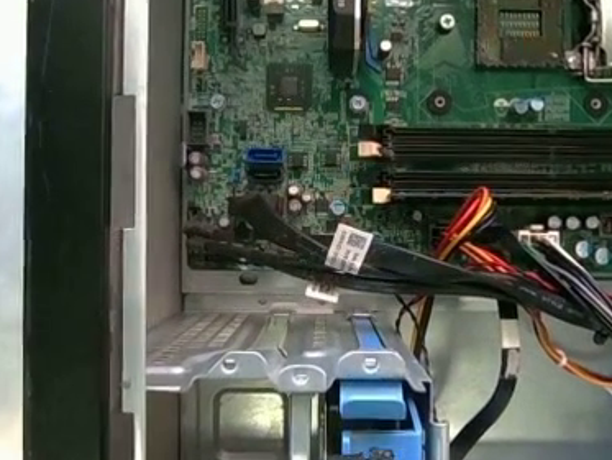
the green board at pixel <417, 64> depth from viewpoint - 12.1 in
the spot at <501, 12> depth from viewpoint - 12.0 in
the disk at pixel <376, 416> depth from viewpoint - 6.5 in
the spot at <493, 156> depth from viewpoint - 11.8 in
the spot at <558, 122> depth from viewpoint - 12.0 in
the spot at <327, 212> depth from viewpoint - 12.1 in
